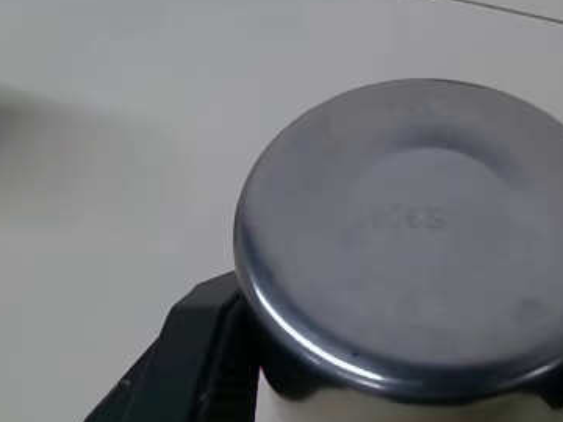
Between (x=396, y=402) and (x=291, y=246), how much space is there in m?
0.02

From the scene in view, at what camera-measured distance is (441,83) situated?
8.8 cm

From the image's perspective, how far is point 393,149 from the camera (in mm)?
82

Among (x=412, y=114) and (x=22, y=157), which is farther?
(x=22, y=157)

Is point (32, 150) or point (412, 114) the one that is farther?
point (32, 150)

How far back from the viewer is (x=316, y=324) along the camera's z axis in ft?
0.22

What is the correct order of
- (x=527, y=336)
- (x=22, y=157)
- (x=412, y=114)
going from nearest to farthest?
(x=527, y=336), (x=412, y=114), (x=22, y=157)

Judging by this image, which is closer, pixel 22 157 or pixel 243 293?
pixel 243 293

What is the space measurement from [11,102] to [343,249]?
0.19 m

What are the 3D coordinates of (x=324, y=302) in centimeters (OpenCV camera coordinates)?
(0.5, 1.0, 6.8)

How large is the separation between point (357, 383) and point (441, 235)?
0.068 ft

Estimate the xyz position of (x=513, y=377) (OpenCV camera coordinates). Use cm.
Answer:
(2.4, 1.7, 6.2)

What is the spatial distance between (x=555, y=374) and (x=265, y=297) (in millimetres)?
33

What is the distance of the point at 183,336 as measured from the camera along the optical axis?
73mm

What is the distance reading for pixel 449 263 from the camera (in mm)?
70

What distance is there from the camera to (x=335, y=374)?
0.213 ft

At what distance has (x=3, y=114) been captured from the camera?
0.744 feet

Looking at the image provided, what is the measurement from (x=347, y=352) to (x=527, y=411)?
22mm

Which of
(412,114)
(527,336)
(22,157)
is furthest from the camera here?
(22,157)

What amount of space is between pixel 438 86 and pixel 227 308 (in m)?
0.04

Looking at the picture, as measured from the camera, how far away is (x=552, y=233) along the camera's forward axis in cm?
7.0

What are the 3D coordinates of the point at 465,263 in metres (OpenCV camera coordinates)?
(0.021, 0.006, 0.069)

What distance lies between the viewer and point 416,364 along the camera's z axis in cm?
6.3
